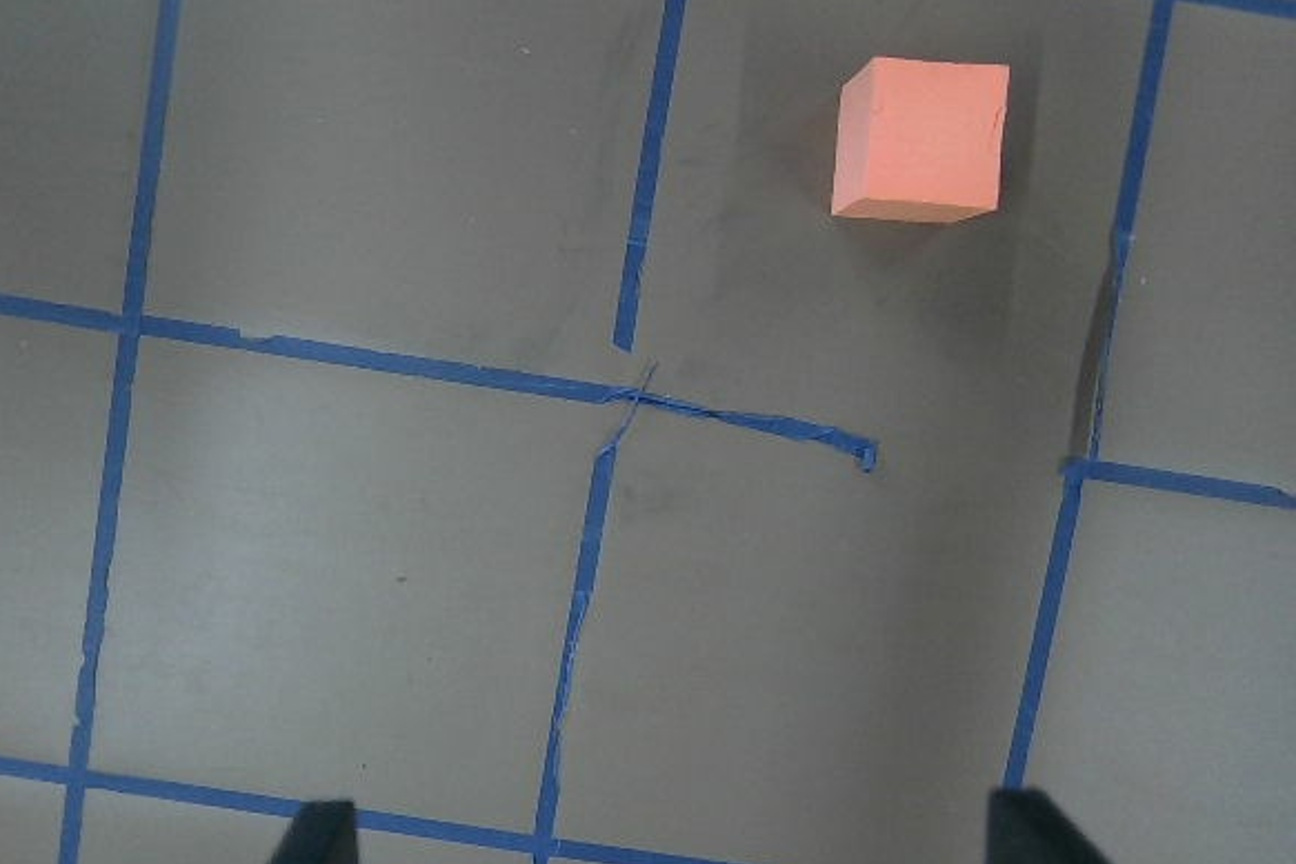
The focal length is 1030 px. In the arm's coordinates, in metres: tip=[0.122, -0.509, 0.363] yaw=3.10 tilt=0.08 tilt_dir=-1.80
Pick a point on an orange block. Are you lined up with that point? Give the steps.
Orange block: pixel (923, 123)
Where the gripper would land: (610, 539)
Gap right in the image ≈ 0.138 m
Gap up in the image ≈ 0.189 m
Image right, in the arm's axes = (cos(yaw), sin(yaw)) = (cos(3.10), sin(3.10)) = (-0.999, 0.042)
Image up, in the arm's axes = (-sin(yaw), cos(yaw)) = (-0.042, -0.999)
Move = gap right × image right + gap up × image up = 0.138 × (-0.999, 0.042) + 0.189 × (-0.042, -0.999) = (-0.146, -0.183) m
Goal = tip + move = (0.122, -0.509) + (-0.146, -0.183) = (-0.024, -0.692) m
Length of the move = √((-0.146)² + (-0.183)²) = 0.234 m
Lined up (within 0.02 m)? 0.234 ≥ 0.02, so no
